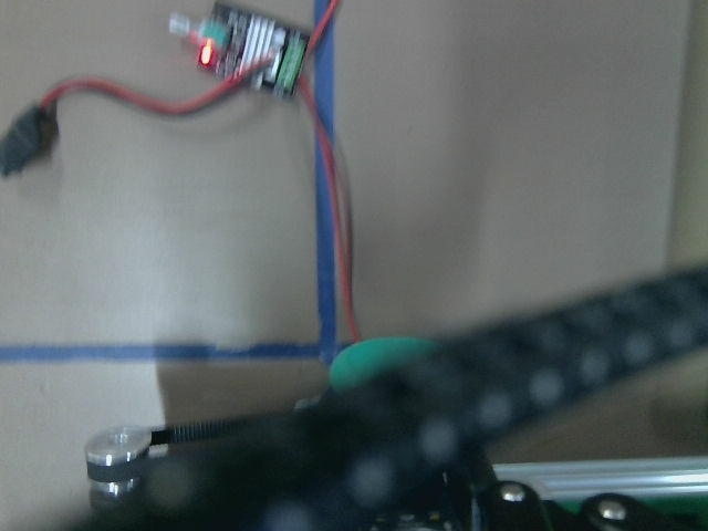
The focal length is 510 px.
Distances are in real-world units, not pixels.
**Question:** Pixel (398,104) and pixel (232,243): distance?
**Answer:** 0.122 meters.

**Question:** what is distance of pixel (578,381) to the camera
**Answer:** 0.149 meters.

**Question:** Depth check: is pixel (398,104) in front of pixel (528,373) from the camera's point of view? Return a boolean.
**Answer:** False

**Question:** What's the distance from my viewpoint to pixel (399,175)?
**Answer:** 0.293 meters.

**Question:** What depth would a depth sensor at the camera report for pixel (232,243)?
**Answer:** 0.291 meters.

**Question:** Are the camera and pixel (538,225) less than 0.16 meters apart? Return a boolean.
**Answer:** False

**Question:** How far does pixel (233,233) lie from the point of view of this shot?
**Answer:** 0.290 meters.

